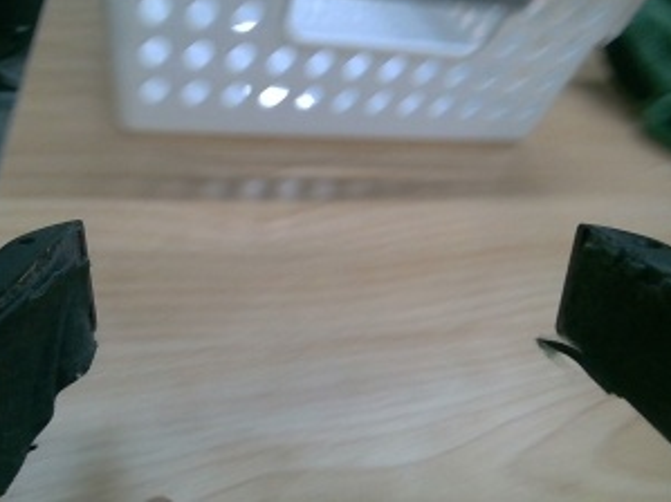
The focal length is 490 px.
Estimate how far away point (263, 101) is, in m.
0.194
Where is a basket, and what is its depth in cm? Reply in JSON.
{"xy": [362, 88], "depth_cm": 19.7}
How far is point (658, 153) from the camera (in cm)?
26.1
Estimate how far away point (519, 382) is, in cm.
15.2
